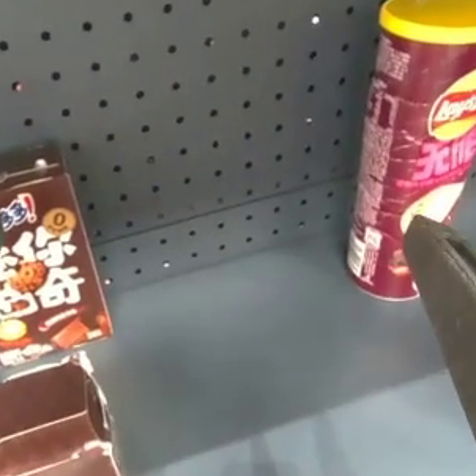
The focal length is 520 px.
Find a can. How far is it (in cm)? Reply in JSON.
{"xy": [448, 24], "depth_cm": 26.7}
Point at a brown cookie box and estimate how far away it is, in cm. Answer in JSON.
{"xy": [44, 314], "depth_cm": 36.9}
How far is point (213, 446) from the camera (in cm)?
32.7
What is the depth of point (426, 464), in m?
0.305
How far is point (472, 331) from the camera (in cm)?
9.2
